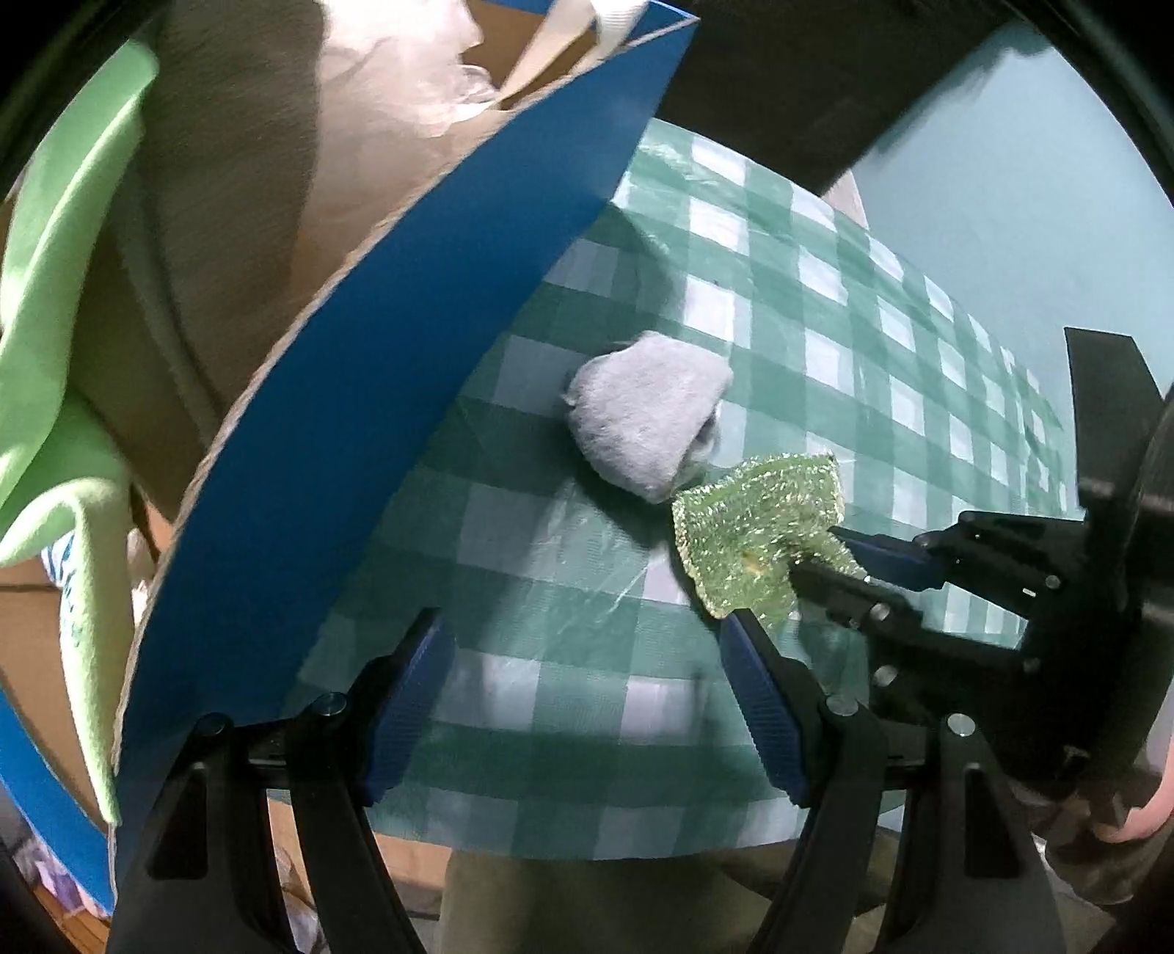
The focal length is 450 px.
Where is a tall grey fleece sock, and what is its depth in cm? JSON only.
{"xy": [642, 415], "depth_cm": 13.3}
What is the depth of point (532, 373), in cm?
17.0
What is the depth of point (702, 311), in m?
0.192
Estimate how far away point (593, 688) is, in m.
0.159
